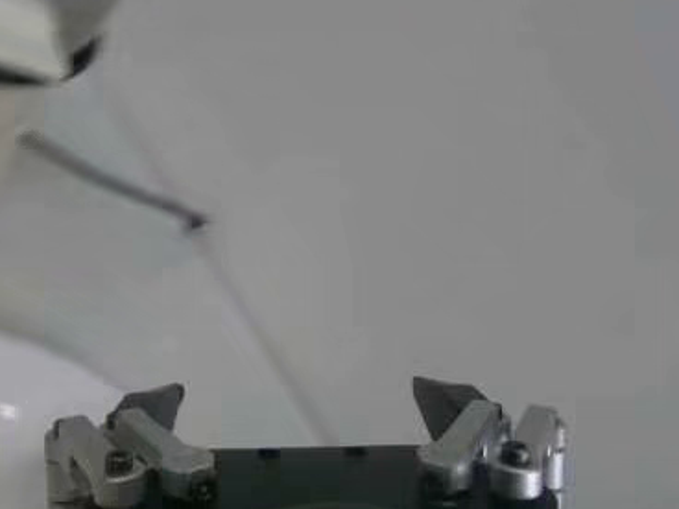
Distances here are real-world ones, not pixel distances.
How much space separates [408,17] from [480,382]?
0.286m

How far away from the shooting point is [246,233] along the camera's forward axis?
21.24 inches

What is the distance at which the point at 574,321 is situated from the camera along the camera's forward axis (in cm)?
44.2

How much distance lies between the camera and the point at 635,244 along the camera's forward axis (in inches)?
16.73

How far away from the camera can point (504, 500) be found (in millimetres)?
153

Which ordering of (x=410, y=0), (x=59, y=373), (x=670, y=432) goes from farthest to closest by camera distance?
(x=410, y=0) → (x=670, y=432) → (x=59, y=373)

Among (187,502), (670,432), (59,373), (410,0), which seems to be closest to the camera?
(187,502)

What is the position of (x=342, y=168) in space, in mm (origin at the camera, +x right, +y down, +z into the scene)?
(1, -71, 506)

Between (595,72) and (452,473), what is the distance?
1.187 ft

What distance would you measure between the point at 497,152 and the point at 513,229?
2.29 inches

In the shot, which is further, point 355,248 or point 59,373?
point 355,248

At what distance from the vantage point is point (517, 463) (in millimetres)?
157

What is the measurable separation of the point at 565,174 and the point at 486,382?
0.532 ft

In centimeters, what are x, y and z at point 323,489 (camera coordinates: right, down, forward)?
(-0.4, 6.0, 15.3)

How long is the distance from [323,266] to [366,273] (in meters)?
0.038

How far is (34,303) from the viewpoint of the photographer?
42.8 centimetres

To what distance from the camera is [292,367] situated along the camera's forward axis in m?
0.529

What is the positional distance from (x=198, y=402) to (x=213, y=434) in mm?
28

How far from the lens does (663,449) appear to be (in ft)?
1.403

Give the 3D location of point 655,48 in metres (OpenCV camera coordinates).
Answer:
(0.204, -0.134, 0.415)

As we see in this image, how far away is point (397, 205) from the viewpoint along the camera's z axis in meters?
0.490

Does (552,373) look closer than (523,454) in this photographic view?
No

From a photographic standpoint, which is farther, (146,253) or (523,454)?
(146,253)
